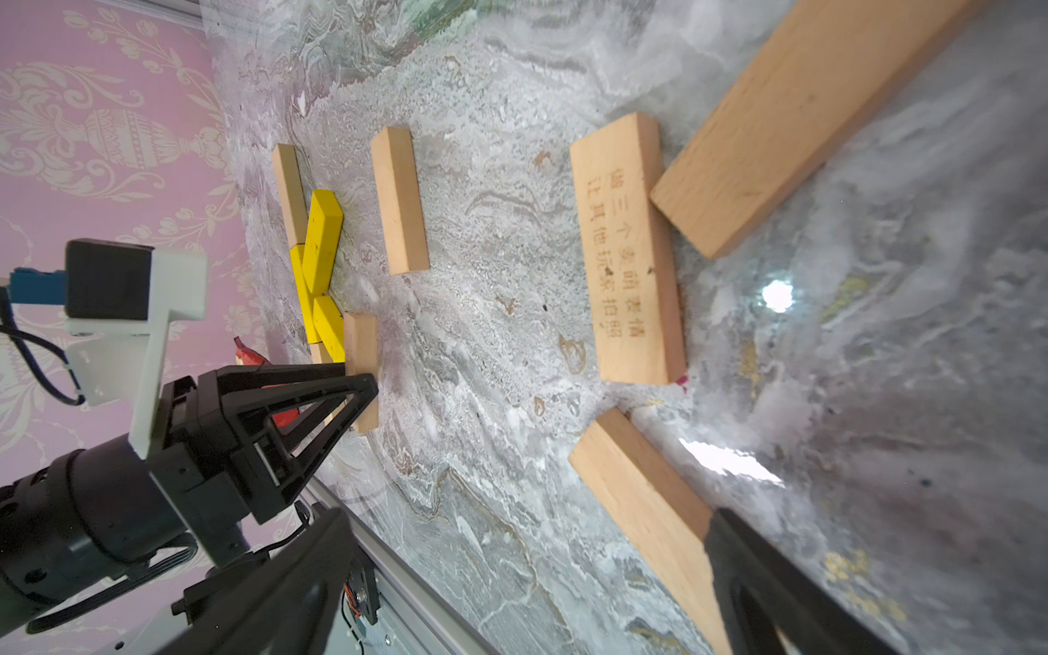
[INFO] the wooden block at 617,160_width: 1.1 inches
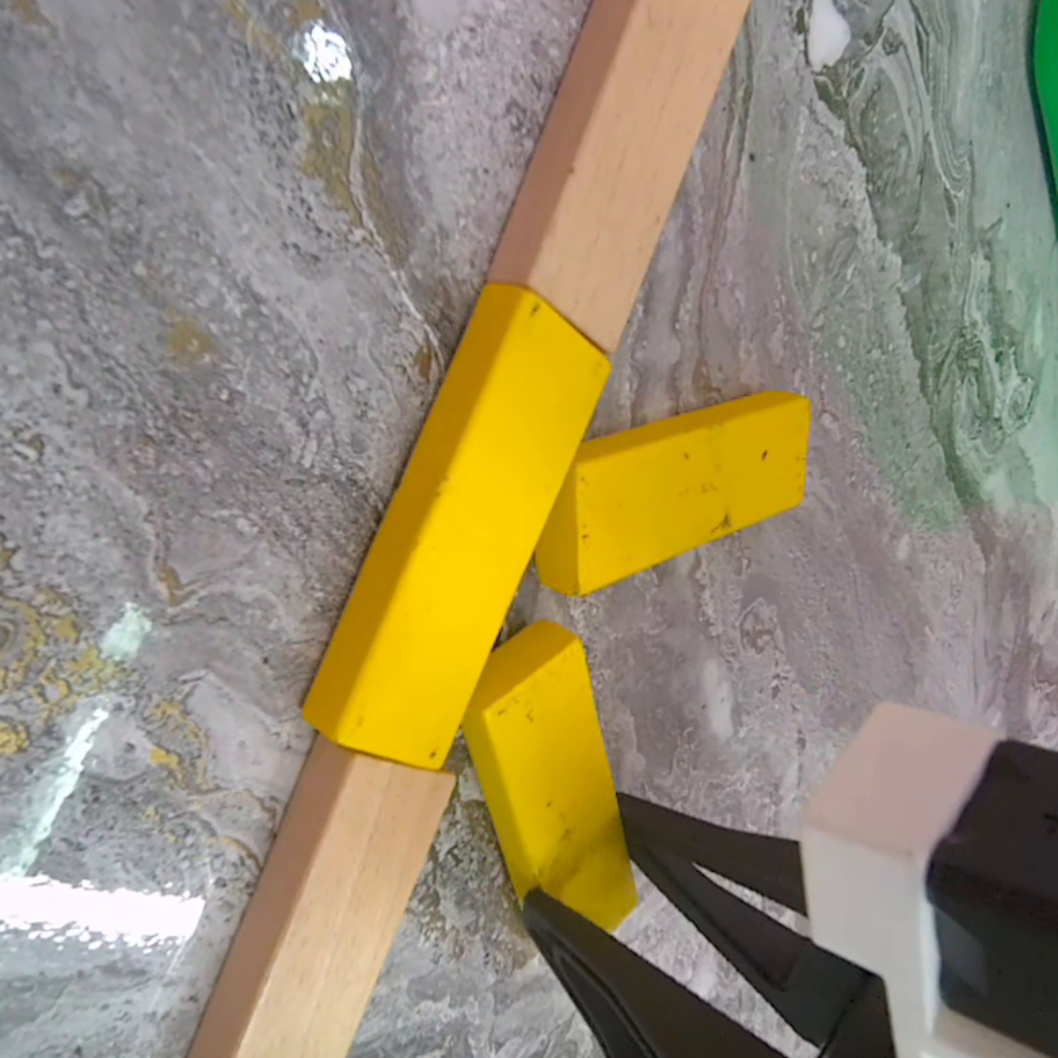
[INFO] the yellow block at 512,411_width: 1.2 inches
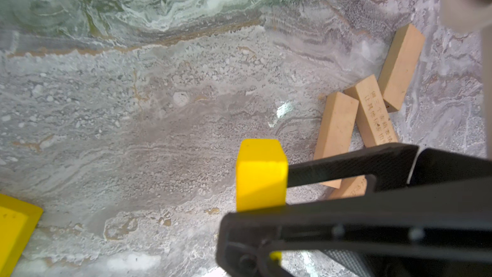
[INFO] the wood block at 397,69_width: 1.1 inches
